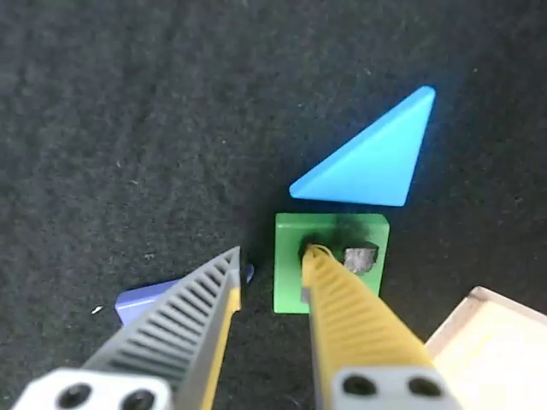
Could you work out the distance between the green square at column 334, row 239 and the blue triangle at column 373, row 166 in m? around 0.025 meters
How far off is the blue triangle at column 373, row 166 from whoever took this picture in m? around 0.108 meters
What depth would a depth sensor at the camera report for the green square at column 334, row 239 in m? around 0.119 meters
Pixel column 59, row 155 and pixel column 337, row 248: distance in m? around 0.084 meters
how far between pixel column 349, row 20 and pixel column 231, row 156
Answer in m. around 0.045 meters
